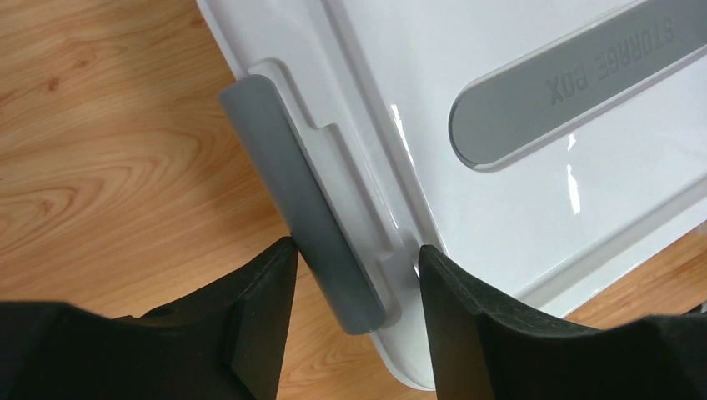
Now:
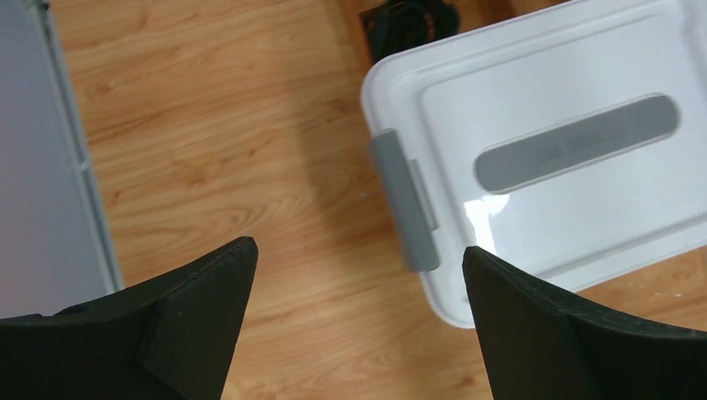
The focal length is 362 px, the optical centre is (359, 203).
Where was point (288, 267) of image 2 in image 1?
[161, 270]
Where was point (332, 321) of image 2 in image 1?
hidden
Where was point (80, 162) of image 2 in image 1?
out of view
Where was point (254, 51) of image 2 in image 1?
out of view
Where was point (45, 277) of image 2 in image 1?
out of view
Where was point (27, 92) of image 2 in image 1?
out of view
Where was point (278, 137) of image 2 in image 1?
[103, 56]
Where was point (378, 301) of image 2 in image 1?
[306, 296]
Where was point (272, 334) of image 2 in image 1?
hidden
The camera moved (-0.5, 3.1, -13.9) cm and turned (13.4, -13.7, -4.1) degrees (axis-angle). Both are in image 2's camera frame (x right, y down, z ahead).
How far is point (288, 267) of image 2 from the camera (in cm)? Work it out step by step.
In image 1: (161, 270)
Lens distortion: small
Corrected for the turn = (161, 270) rotated by (-13.4, 13.7, 4.1) degrees = (247, 341)
Disparity in y = 341 - 267 = 74 px
Pixels from centre = 341 - 203 = 138 px
Depth = (focal length * move down - pixels from centre * move ahead) / disparity = (362 * 3.1 - 138 * (-13.9)) / 74 = (1122.2 - (-1918.2)) / 74 = 3040.4 / 74 = 41.1 cm
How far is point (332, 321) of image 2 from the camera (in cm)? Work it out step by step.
In image 1: hidden, so can't triangulate
Depth: about 41.0 cm
